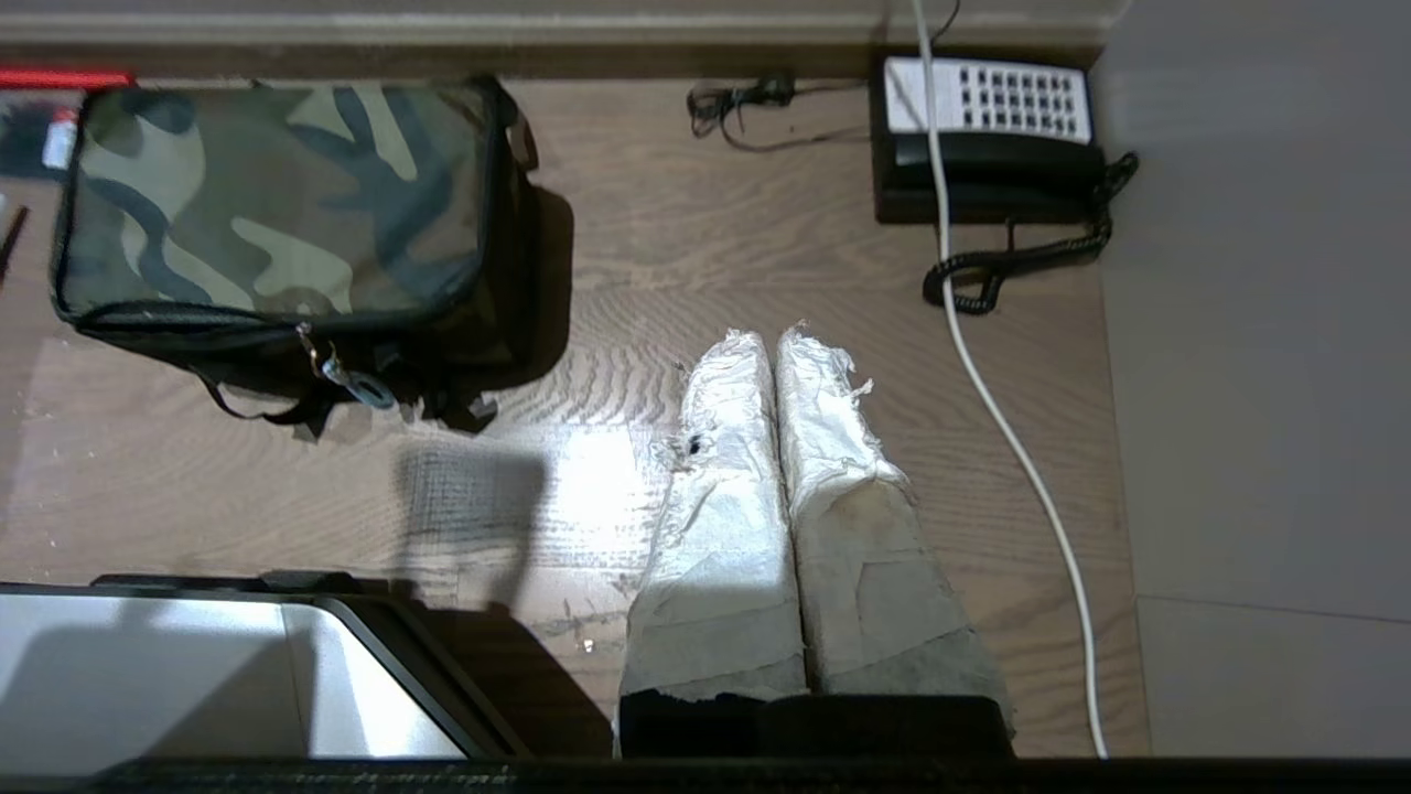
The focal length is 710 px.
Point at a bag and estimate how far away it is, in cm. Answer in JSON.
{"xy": [295, 235], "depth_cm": 51.9}
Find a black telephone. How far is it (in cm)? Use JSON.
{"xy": [1031, 174], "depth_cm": 64.7}
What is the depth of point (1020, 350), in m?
0.674
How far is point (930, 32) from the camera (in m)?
0.670
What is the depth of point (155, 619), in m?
0.384
